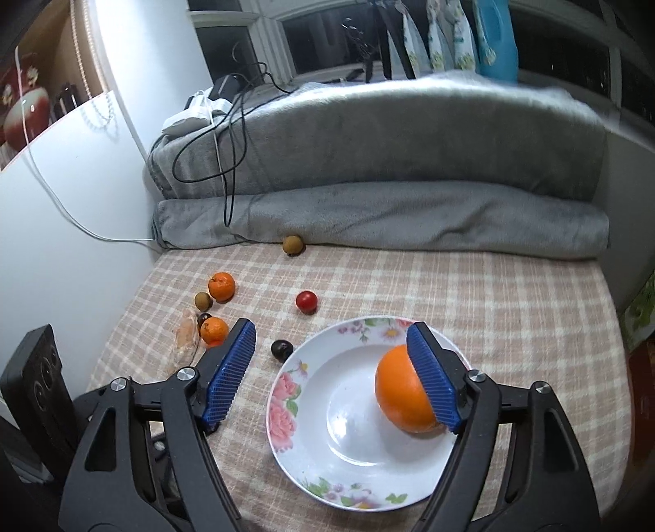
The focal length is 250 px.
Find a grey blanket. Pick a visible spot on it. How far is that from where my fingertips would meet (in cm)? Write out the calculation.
Where the fingertips would meet: pixel (331, 327), depth ≈ 12.9 cm
Grey blanket: pixel (446, 215), depth ≈ 29.4 cm
Forward = object depth - fingertip depth = 29.4 - 12.9 = 16.5 cm
Right of the fingertips ≈ 14.9 cm
Down from the fingertips ≈ -9.1 cm
Total distance = √(forward² + right² + down²) = √(16.5² + 14.9² + (-9.1)²) = 24.0 cm
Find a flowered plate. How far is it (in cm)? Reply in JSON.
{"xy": [333, 440], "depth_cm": 18.0}
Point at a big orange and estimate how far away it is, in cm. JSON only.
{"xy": [401, 396], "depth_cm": 14.9}
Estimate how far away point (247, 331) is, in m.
0.10
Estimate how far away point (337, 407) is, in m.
0.20
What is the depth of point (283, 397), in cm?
19.7
